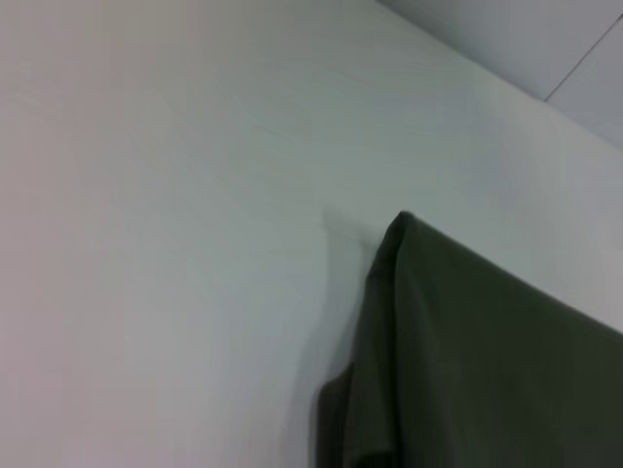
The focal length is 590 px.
What distance is the spot at pixel column 34, row 322 from the camera at?
a) 213 mm
b) 384 mm
c) 65 mm
d) 118 mm
Answer: a
What distance is the spot at pixel column 477, row 55 from the camera at?
a) 892 mm
b) 190 mm
c) 411 mm
Answer: a
What distance is the spot at pixel column 122, row 406 from the camera at?
a) 104 mm
b) 207 mm
Answer: b
